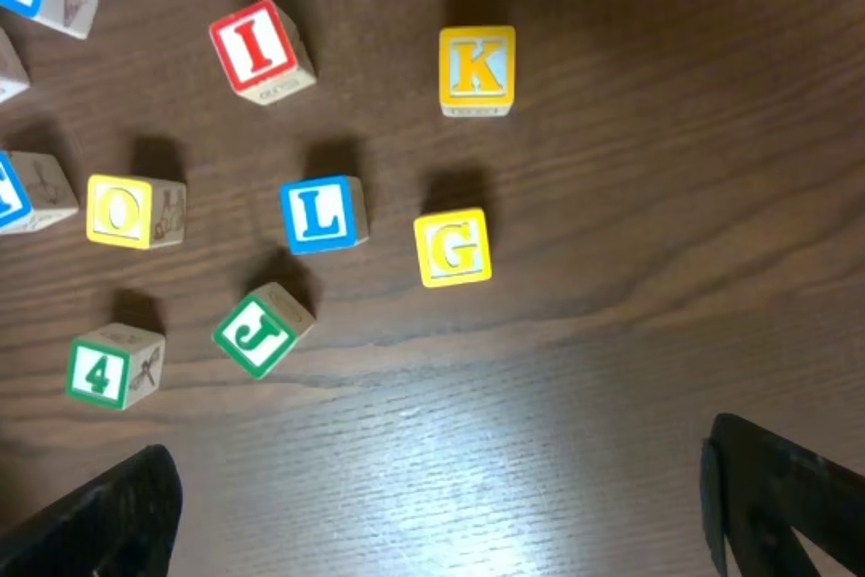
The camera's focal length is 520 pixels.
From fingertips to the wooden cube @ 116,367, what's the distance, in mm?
206mm
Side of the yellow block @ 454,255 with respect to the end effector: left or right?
right
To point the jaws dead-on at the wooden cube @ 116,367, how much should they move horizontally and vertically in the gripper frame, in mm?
146mm to the left / 64mm down
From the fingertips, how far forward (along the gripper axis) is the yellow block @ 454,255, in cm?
13.5cm
